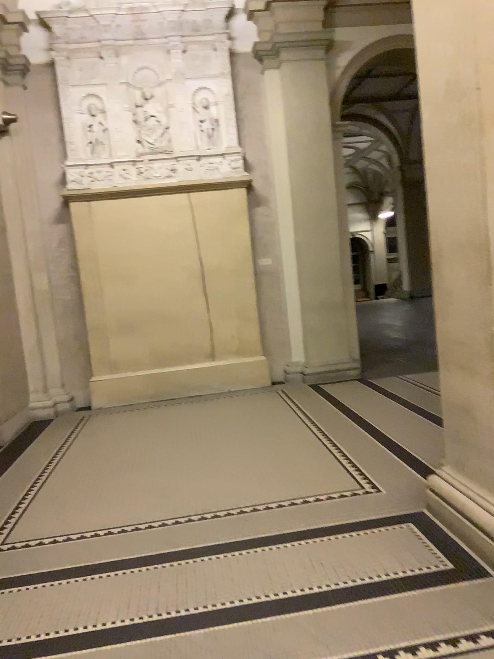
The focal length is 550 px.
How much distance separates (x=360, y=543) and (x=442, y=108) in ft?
7.12

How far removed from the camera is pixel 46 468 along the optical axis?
14.5 feet

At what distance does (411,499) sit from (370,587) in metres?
0.95

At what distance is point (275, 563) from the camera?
2682mm

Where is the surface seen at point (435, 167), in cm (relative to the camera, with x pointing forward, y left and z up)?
(266, -92, 75)

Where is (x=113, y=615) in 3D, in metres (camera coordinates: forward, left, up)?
(2.40, 0.58, -1.28)

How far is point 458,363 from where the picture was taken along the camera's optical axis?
266 centimetres

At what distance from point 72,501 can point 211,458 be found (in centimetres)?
110

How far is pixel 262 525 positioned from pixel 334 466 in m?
0.95

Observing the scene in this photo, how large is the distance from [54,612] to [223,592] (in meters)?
0.77

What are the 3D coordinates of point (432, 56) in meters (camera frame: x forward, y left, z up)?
(2.59, -0.88, 1.26)

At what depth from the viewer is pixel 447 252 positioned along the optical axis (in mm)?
2646

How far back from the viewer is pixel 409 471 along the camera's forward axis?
369 cm

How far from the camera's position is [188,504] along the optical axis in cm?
351

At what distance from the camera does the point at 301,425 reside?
195 inches

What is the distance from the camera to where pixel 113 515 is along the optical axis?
3.46 meters

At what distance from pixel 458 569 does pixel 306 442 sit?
2.04 m

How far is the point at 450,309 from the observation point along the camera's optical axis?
8.76 ft
